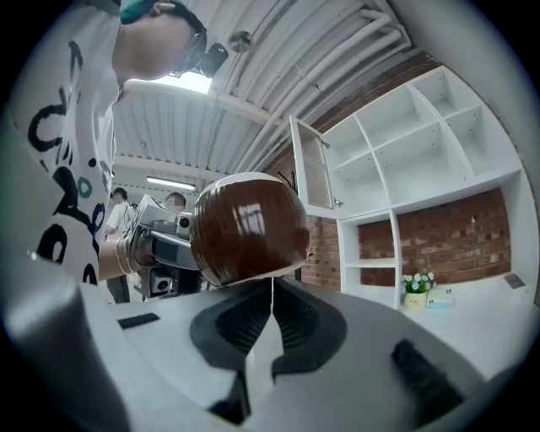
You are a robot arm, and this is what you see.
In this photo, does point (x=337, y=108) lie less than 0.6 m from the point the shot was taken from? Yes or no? no
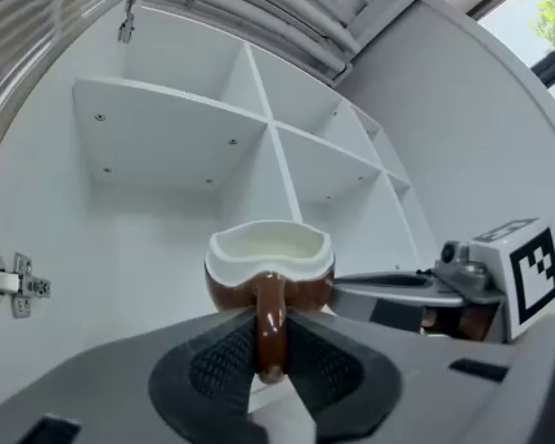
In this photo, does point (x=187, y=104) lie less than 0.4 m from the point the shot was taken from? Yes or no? yes
